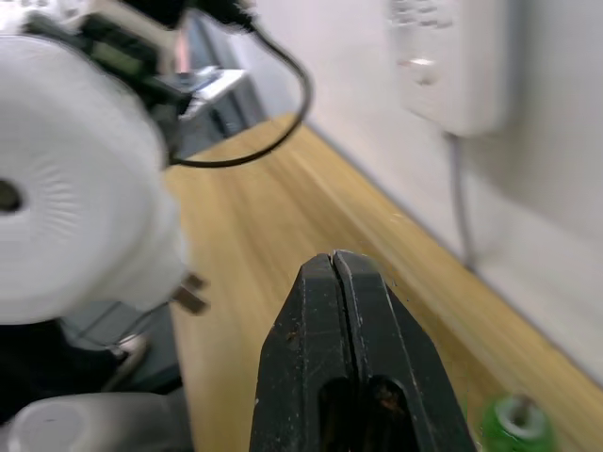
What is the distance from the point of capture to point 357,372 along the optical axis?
0.199ft

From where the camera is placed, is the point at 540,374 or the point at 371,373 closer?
the point at 371,373

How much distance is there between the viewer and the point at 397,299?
0.074 metres

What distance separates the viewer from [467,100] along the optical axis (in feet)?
0.671

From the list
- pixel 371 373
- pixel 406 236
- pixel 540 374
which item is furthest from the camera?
pixel 406 236

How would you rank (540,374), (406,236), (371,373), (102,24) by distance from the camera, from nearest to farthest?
(371,373) < (102,24) < (540,374) < (406,236)

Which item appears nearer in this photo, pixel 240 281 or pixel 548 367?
pixel 548 367

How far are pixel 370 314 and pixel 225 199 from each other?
557 mm

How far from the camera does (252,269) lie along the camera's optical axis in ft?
1.546

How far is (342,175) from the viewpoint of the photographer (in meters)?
0.569

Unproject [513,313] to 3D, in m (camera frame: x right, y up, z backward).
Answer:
(0.197, -0.077, -0.343)

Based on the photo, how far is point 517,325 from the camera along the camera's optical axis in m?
0.334

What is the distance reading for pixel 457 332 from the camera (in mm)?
344

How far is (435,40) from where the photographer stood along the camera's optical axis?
201 millimetres

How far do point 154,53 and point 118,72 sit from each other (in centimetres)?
2.1

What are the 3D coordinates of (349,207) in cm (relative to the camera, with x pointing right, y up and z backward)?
(6.5, 3.0, -51.0)

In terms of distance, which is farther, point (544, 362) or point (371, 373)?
point (544, 362)

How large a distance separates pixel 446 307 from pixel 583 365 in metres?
0.113

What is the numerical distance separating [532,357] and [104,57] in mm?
371

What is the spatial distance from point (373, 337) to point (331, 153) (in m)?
0.573

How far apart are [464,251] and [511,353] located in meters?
0.110

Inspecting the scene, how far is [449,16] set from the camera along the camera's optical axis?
187mm

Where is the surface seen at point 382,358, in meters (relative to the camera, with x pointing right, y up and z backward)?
(0.013, -0.021, -0.061)
